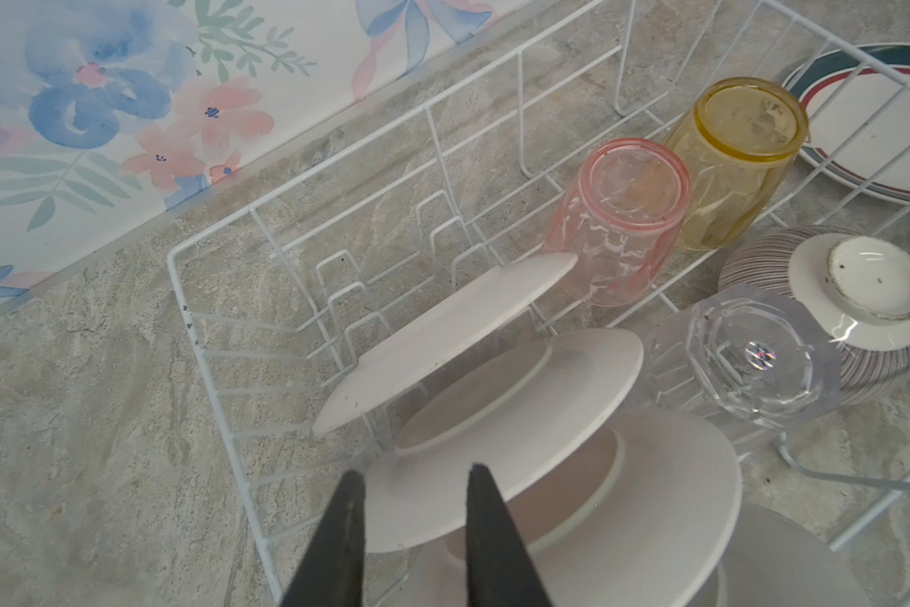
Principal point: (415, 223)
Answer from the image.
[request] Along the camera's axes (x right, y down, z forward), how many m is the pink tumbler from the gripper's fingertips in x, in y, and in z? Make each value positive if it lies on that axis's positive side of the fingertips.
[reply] 0.132, -0.067, 0.175
